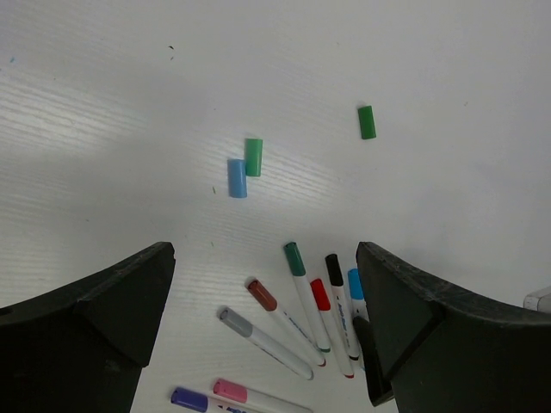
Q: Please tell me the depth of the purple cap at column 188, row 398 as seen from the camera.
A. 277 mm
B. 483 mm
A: A
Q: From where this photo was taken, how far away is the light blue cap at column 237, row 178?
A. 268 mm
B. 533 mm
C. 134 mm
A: A
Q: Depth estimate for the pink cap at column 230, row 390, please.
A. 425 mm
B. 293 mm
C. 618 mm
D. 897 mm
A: B
